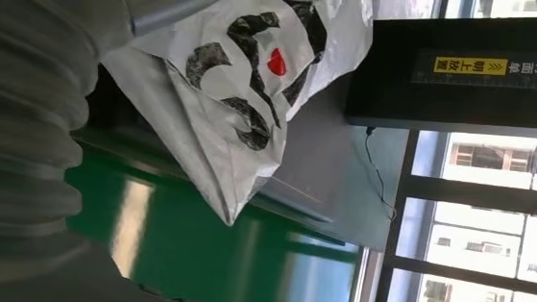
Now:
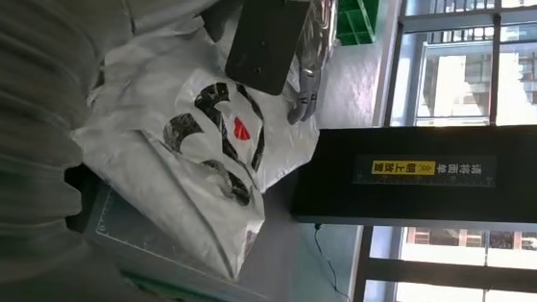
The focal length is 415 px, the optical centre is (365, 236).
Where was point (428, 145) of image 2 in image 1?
[502, 40]
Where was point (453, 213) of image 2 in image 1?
[523, 120]
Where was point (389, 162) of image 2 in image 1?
[454, 59]
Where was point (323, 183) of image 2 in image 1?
[379, 81]
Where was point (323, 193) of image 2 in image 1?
[378, 93]
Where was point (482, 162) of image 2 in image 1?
out of view
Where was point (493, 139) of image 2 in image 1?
out of view
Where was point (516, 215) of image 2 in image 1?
out of view
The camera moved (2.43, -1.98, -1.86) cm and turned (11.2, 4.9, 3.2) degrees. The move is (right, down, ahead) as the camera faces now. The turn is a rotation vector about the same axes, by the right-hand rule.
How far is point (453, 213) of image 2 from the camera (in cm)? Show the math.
Match in image 1: (523, 120)
Lens distortion: small
With the camera's turn undone = (523, 120) rotated by (-11.2, -4.9, -3.2) degrees = (475, 199)
Shift in x = 475 - 453 = 22 px
Pixels from centre = 475 - 365 = 110 px
Depth = (focal length * move right - pixels from centre * move ahead) / shift = (415 * 2.43 - 110 * (-1.86)) / 22 = (1008.45 - (-204.6)) / 22 = 1213.05 / 22 = 55.1 cm
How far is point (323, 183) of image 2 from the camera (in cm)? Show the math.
Match in image 1: (379, 81)
Lens distortion: small
With the camera's turn undone = (379, 81) rotated by (-11.2, -4.9, -3.2) degrees = (338, 168)
Shift in x = 338 - 323 = 15 px
Pixels from centre = 338 - 365 = -27 px
Depth = (focal length * move right - pixels from centre * move ahead) / shift = (415 * 2.43 - (-27) * (-1.86)) / 15 = (1008.45 - 50.22) / 15 = 958.23 / 15 = 63.9 cm
